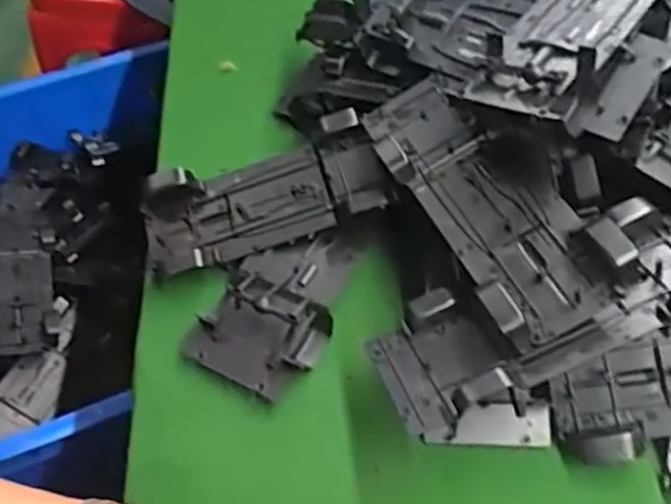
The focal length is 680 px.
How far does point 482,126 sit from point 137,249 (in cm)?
46.7

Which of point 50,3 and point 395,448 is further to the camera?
point 50,3

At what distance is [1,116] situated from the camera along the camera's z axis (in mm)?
911

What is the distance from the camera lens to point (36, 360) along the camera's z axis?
2.501ft

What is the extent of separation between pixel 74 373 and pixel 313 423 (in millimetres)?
441

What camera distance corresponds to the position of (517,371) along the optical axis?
1.197 ft

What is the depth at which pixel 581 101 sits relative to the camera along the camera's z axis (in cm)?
39.2

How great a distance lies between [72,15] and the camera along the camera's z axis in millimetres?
1251

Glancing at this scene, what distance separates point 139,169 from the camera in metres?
0.793

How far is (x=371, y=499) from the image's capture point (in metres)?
0.414

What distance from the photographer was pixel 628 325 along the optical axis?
0.368 meters

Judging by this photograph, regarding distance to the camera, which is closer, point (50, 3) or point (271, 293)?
point (271, 293)

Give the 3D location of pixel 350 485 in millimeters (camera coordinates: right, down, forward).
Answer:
(9, 143, 420)

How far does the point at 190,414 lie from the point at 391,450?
0.130 meters

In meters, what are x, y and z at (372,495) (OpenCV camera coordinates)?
(0.022, 0.147, 0.414)

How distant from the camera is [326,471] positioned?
1.397ft

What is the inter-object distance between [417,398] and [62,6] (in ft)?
3.862

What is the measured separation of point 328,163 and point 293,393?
0.518 ft

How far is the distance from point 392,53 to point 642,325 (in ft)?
0.832

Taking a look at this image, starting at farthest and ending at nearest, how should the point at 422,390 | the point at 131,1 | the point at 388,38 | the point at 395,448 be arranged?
the point at 131,1
the point at 388,38
the point at 395,448
the point at 422,390

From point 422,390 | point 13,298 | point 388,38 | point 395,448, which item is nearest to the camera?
point 422,390

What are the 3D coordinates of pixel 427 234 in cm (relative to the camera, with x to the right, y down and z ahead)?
(6.3, -1.2, 46.9)

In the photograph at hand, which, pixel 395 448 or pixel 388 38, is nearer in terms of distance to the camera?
pixel 395 448
